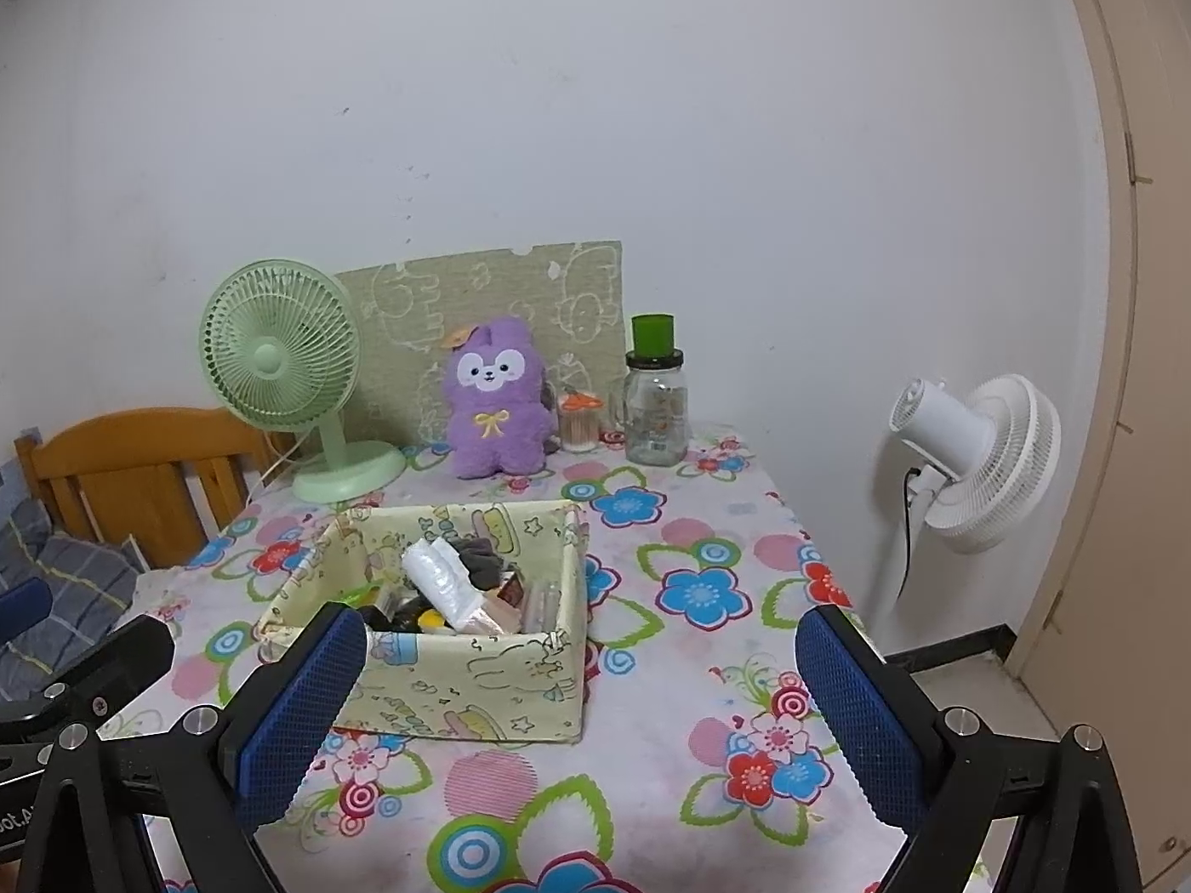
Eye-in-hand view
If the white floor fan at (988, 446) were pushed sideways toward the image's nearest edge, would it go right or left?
Right.
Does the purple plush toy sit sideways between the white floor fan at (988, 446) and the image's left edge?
Yes.
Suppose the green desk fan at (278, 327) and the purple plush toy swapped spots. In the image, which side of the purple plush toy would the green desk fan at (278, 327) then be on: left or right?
Right.
